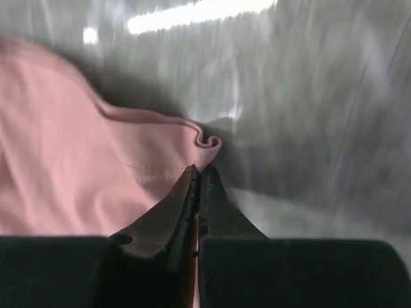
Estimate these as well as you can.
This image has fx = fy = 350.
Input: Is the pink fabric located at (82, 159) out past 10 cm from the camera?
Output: yes
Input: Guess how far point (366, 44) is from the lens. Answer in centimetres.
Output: 10.1 cm
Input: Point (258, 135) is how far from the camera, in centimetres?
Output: 13.3 cm
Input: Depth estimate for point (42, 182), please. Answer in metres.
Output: 0.215 m
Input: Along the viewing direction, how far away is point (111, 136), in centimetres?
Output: 16.4 cm
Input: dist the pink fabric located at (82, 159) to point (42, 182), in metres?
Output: 0.046 m
